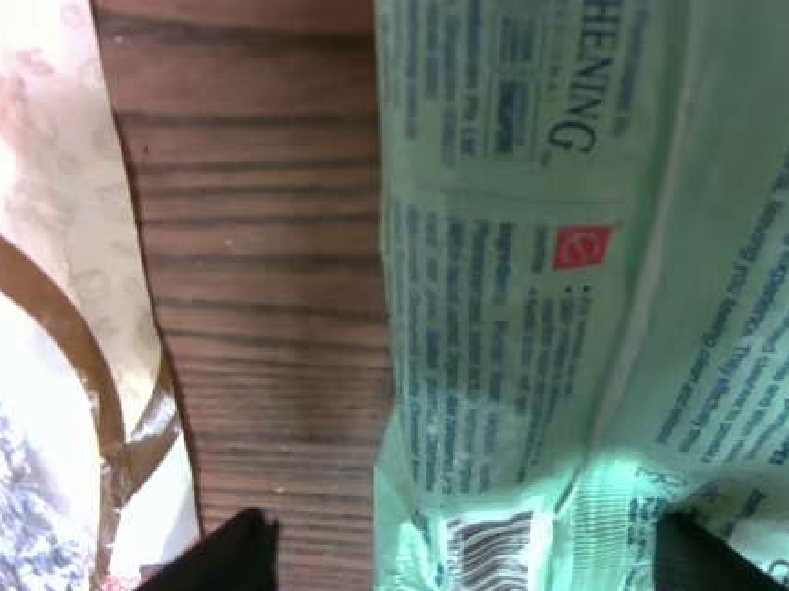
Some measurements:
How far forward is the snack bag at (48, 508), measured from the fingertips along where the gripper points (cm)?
0.8 centimeters.
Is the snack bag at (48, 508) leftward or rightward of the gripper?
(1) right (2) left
2
